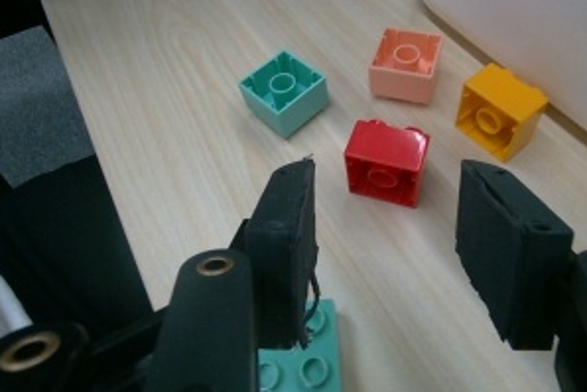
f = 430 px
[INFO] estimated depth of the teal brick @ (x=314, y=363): 142 mm.
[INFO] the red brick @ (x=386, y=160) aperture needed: 32 mm.
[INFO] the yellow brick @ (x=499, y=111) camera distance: 189 mm.
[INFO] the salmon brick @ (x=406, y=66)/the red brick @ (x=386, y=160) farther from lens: The salmon brick.
